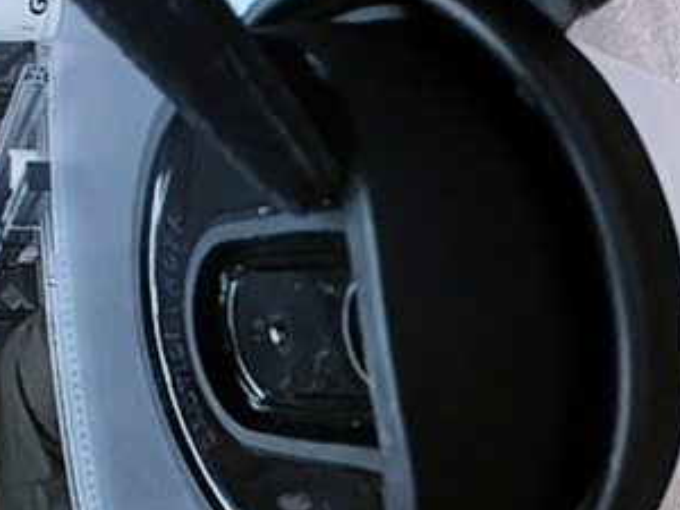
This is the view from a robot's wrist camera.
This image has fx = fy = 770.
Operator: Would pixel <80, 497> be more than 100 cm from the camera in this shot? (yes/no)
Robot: No
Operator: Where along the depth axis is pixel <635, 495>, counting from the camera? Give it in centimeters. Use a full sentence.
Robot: The z-distance from the camera to pixel <635, 495> is 6.6 cm.
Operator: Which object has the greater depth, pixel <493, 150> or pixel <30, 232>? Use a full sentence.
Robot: Of pixel <493, 150> and pixel <30, 232>, the camera is farther from pixel <30, 232>.
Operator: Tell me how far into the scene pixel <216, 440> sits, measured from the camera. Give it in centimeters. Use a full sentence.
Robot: In this image, the depth of pixel <216, 440> is roughly 10.0 cm.
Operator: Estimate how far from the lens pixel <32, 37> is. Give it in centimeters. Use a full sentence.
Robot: From the viewpoint of this photo, pixel <32, 37> is 71.3 cm away.
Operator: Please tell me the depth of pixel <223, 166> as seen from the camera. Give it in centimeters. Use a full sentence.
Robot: Pixel <223, 166> is at a depth of 8.9 cm.
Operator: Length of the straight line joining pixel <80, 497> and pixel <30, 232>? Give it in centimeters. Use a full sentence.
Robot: Pixel <80, 497> and pixel <30, 232> sit about 30.5 cm from each other.
